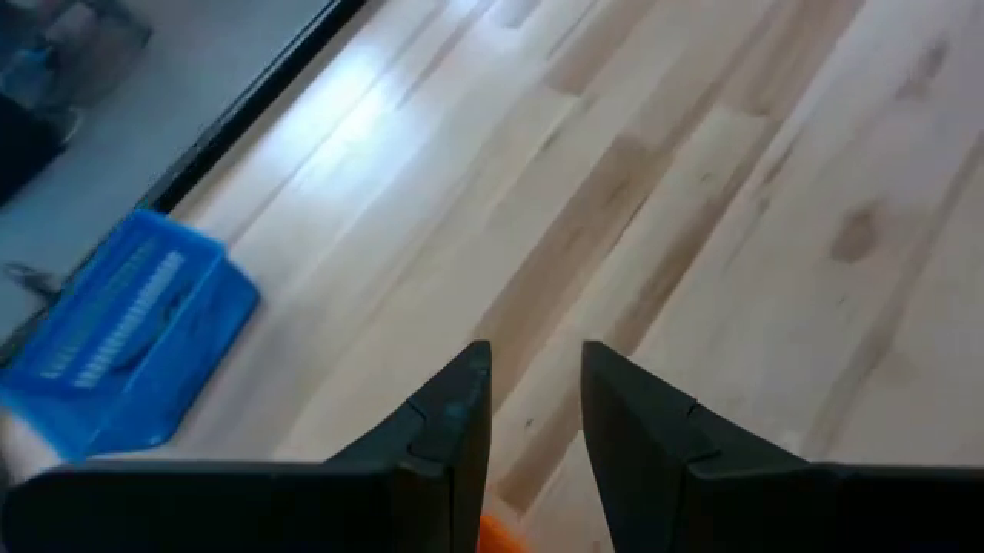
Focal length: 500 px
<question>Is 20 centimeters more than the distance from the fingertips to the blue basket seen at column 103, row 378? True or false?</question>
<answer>False</answer>
